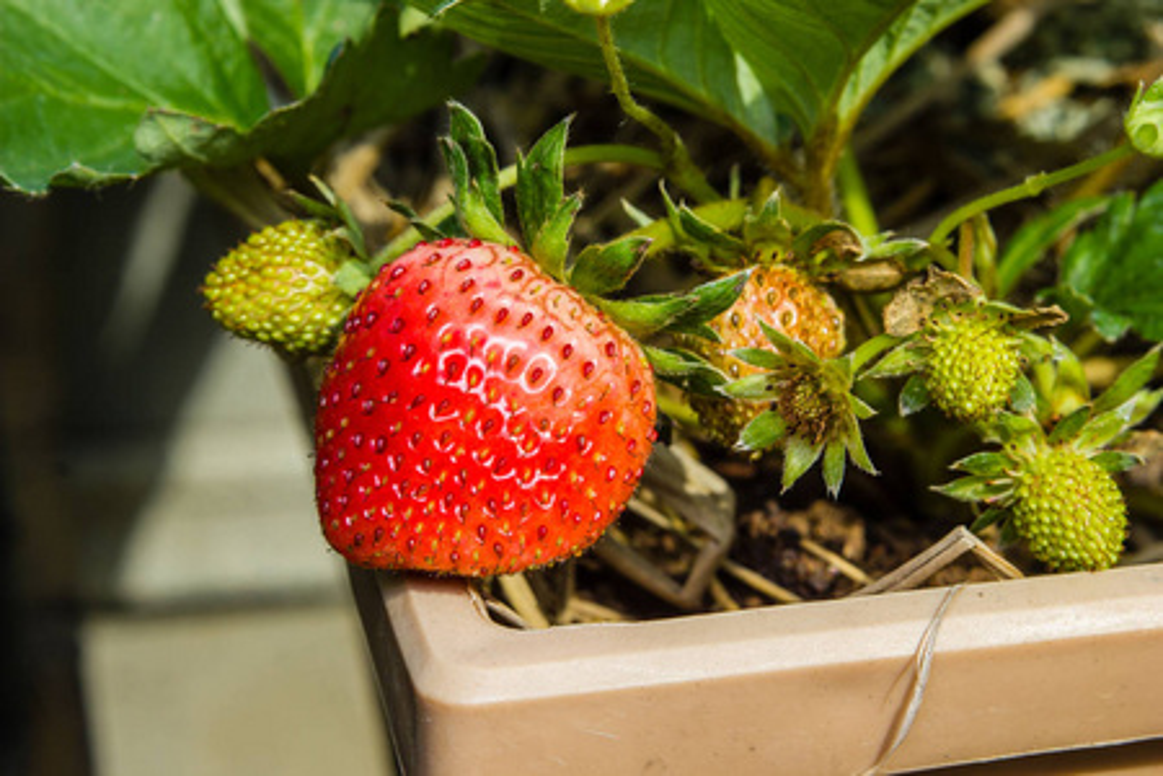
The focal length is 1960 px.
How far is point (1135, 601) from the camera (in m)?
0.196
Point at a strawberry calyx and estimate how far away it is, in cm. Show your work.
Position in the image: (962, 347)
Edges: (885, 329), (1047, 358)
Size in the image = √((1047 − 885)² + (358 − 329)²) = 165 px
Physical size ≈ 1.7 cm
Distance from the camera = focal length × physical size / size in the image = 1960 × 1.7 / 165 = 20.2 cm
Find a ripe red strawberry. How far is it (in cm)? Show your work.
Position in the image: (476, 417)
Edges: (321, 518), (616, 327)
Size in the image = √((616 − 321)² + (518 − 327)²) = 351 px
Physical size ≈ 3.5 cm
Distance from the camera = focal length × physical size / size in the image = 1960 × 3.5 / 351 = 19.5 cm
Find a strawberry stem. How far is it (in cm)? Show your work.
Position in the image: (513, 179)
Edges: (373, 257), (655, 151)
Size in the image = √((655 − 373)² + (257 − 151)²) = 301 px
Physical size ≈ 3.5 cm
Distance from the camera = focal length × physical size / size in the image = 1960 × 3.5 / 301 = 22.8 cm
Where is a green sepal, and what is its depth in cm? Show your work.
Position in the image: (546, 200)
Edges: (546, 133), (549, 272)
Size in the image = √((549 − 546)² + (272 − 133)²) = 139 px
Physical size ≈ 1.4 cm
Distance from the camera = focal length × physical size / size in the image = 1960 × 1.4 / 139 = 19.7 cm
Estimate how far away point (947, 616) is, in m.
0.193
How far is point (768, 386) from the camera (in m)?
0.208
